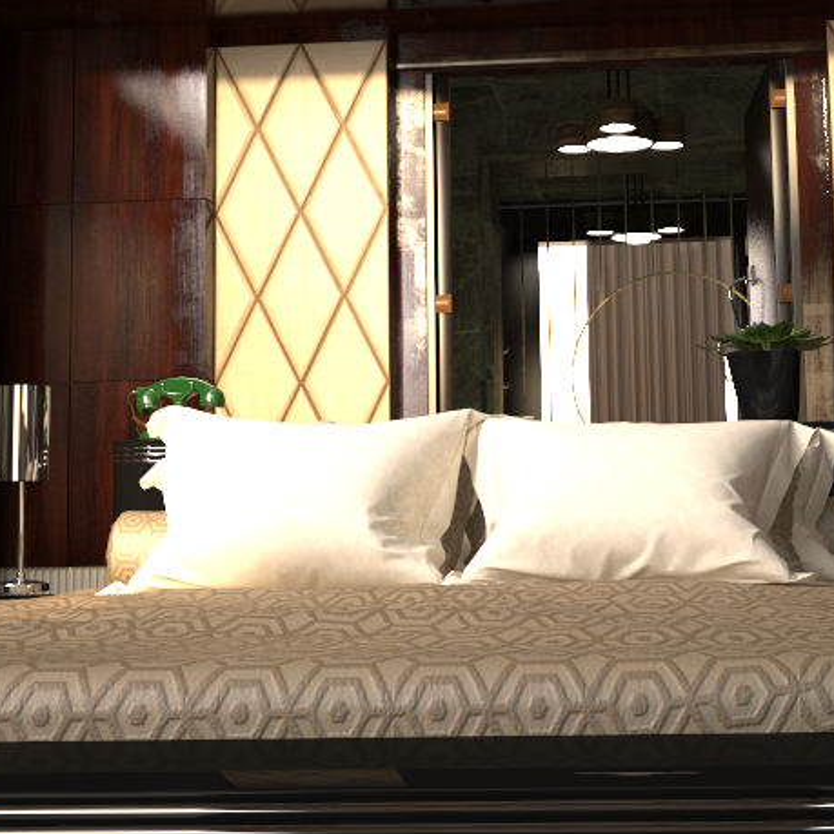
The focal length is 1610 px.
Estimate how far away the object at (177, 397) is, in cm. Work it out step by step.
Endpoints: (134, 422), (222, 391)
Physical size ≈ 19.0 cm
Apparent size = √((222 − 134)² + (422 − 391)²) = 93 px
Depth = focal length × physical size ÷ apparent size = 1610 × 19.0 ÷ 93 = 328.9 cm
